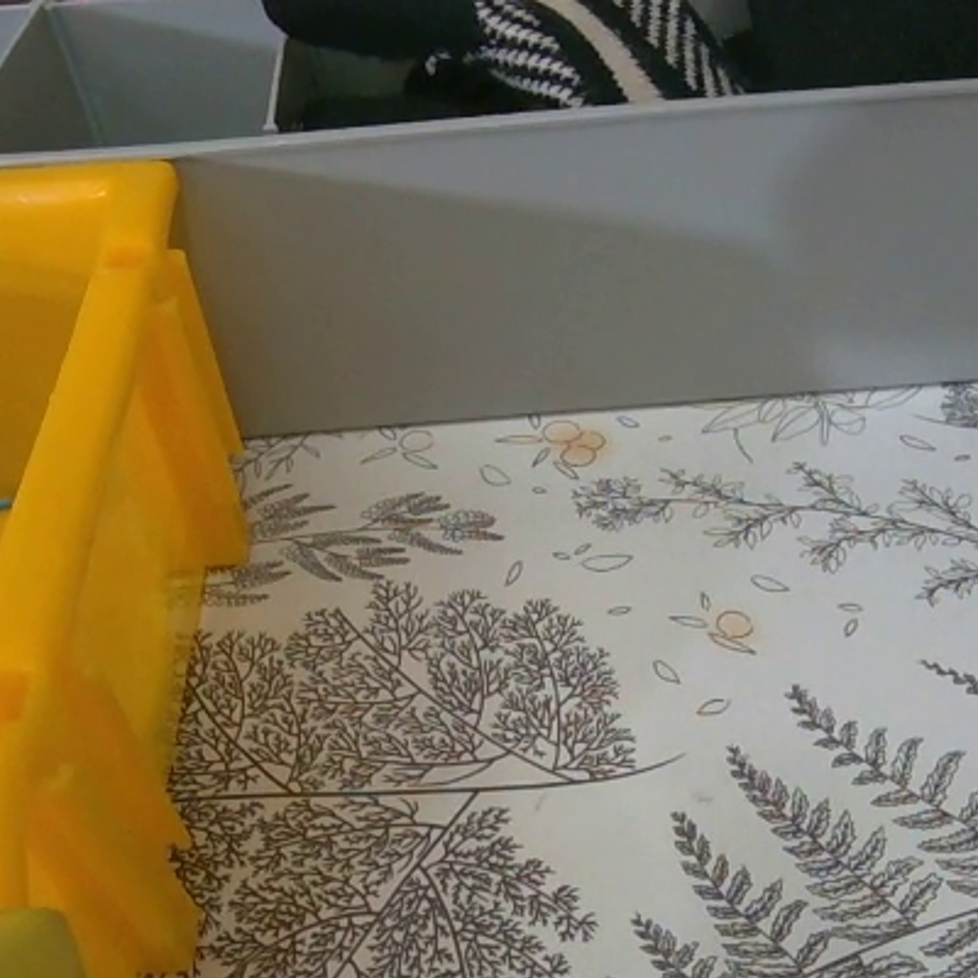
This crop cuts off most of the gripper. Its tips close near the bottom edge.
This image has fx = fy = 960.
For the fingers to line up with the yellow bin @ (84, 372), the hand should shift 7 centimetres left.
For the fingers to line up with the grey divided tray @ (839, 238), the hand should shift 6 centimetres right.
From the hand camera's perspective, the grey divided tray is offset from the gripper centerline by 5 centimetres up.
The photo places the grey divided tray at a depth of 21 centimetres.
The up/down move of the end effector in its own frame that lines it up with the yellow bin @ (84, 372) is 4 centimetres up.
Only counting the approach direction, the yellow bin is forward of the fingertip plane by 7 centimetres.
